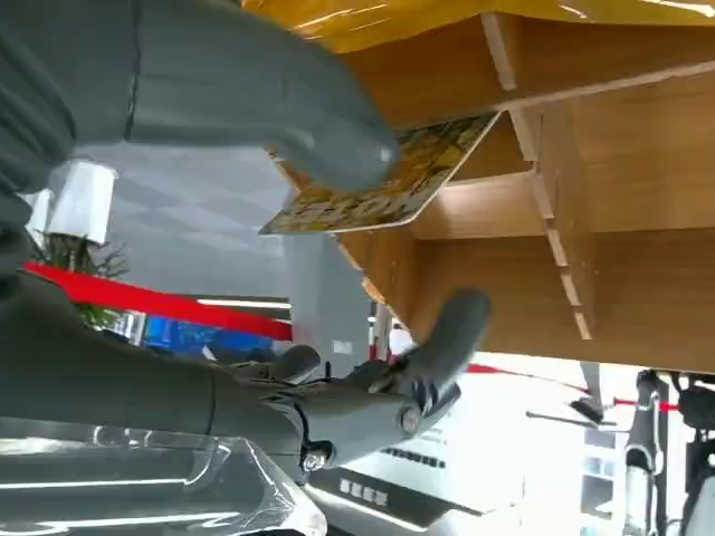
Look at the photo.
As for pixel [456, 279] and pixel [55, 216], the farther away is pixel [55, 216].
Along the optical axis, pixel [707, 415] is offset behind pixel [457, 257] by 121.1 centimetres.
The distance between the lens and pixel [397, 268] is 27.1 centimetres.
The distance between the lens and pixel [394, 257] is 27.1 centimetres.
